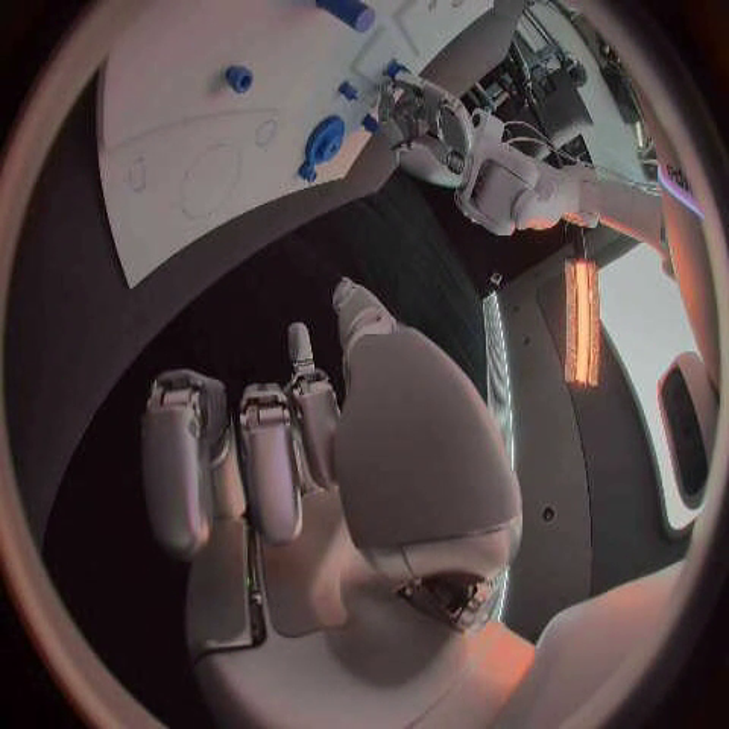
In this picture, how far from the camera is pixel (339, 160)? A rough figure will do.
I'd say 28 centimetres.
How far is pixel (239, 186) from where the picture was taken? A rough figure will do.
Looks like 16 centimetres.
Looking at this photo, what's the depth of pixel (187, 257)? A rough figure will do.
Roughly 17 centimetres.
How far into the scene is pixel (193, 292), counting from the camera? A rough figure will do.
About 22 centimetres.
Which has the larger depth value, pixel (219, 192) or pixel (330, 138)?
I'd go with pixel (330, 138).
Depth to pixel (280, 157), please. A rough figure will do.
Roughly 17 centimetres.
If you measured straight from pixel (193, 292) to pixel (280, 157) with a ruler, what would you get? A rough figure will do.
Best guess: 18 centimetres.
